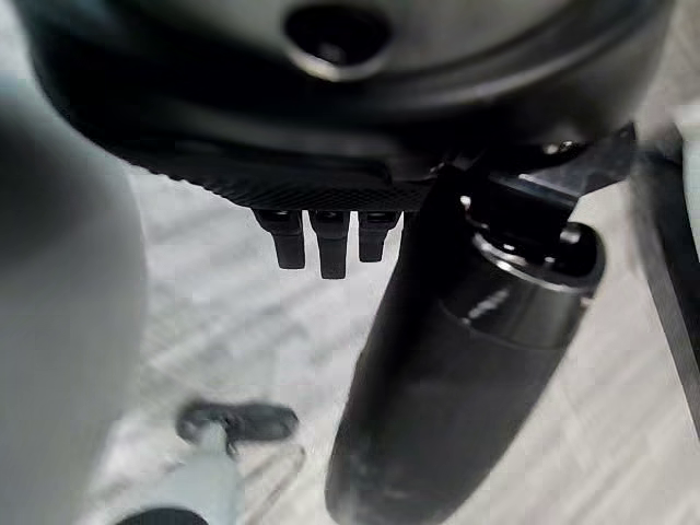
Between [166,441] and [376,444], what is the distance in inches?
23.68

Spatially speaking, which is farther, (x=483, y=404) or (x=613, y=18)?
(x=483, y=404)

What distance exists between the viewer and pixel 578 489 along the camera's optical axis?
83.5 cm

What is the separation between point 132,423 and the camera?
1.718 ft

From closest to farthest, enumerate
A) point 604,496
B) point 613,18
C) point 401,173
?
1. point 613,18
2. point 401,173
3. point 604,496

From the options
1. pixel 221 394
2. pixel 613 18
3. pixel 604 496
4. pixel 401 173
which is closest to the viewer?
pixel 613 18

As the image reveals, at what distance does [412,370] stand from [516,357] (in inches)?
0.86

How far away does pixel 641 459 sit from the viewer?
914 millimetres

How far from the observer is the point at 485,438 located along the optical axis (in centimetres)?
7.5

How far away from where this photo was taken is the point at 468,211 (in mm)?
64

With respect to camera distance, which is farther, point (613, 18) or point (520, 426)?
point (520, 426)

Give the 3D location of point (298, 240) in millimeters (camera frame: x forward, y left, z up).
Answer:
(140, 29, 15)

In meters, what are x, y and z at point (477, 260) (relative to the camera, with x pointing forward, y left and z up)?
(0.060, -0.020, 0.003)

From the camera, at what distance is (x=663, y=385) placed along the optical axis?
93.4 cm

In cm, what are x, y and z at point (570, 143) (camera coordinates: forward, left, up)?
(6.0, -3.7, 2.4)

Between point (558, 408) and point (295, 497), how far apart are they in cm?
63.3

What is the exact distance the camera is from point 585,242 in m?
0.064

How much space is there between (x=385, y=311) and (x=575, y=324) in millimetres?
40

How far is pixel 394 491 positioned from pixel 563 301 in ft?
0.212

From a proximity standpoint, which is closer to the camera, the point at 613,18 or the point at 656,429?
the point at 613,18

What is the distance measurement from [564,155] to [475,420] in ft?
0.186

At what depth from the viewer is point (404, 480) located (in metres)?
0.085

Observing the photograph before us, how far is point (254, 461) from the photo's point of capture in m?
0.582
